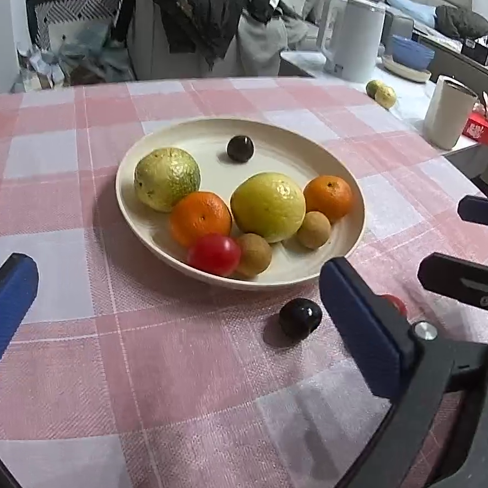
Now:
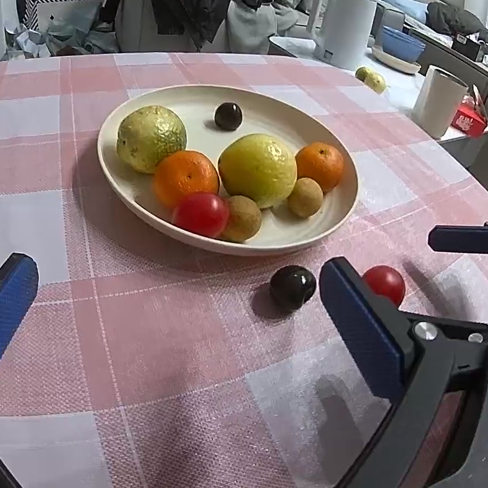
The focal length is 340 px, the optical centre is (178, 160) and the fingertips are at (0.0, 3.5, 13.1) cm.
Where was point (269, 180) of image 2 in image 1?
[278, 219]
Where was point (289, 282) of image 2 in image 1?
[297, 314]
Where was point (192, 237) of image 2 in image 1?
[207, 276]
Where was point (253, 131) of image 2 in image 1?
[263, 168]
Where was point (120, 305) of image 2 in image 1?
[141, 338]
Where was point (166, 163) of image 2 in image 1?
[181, 205]
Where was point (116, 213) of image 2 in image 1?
[135, 252]
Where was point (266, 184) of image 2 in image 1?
[275, 223]
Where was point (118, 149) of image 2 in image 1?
[135, 189]
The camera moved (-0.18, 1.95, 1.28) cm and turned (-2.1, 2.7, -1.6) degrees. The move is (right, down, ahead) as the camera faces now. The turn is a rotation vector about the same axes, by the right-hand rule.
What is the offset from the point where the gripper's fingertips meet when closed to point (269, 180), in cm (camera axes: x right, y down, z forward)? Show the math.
Match in image 1: (278, 219)
Lens distortion: too large to triangulate
Depth by eye ~ 20.5 cm
Right of the camera = (x - centre x) * depth / focal length = (269 - 178) * 20.5 / 340 = 5.5 cm
Down from the camera = (y - centre y) * depth / focal length = (180 - 160) * 20.5 / 340 = 1.2 cm
From the fingertips = (right, down, depth) - fingertips = (5.5, 1.2, 20.5) - (0.0, 3.5, 13.1) = (5.5, -2.3, 7.4) cm
Between the fingers? no
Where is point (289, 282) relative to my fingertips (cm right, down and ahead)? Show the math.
Match in image 1: (297, 314)
Lens distortion: too large to triangulate
Depth by eye ~ 16.9 cm
Right of the camera ~ 6.0 cm
Down from the camera ~ 6.6 cm
From the fingertips = (right, down, depth) - fingertips = (6.0, 6.6, 16.9) - (0.0, 3.5, 13.1) = (6.0, 3.1, 3.8) cm
Between the fingers? no
